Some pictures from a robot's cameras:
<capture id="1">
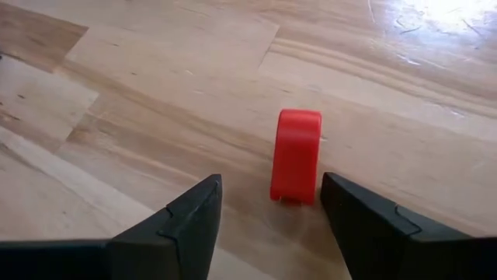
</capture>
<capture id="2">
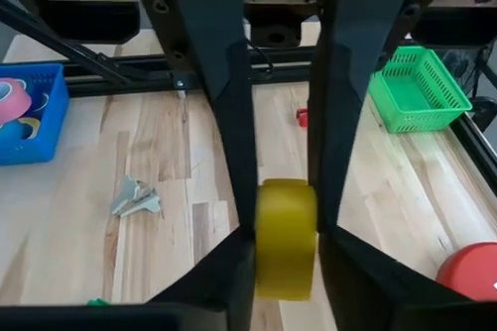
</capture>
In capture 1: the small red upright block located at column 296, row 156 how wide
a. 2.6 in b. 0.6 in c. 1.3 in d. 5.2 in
b
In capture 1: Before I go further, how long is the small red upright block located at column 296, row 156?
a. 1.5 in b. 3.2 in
a
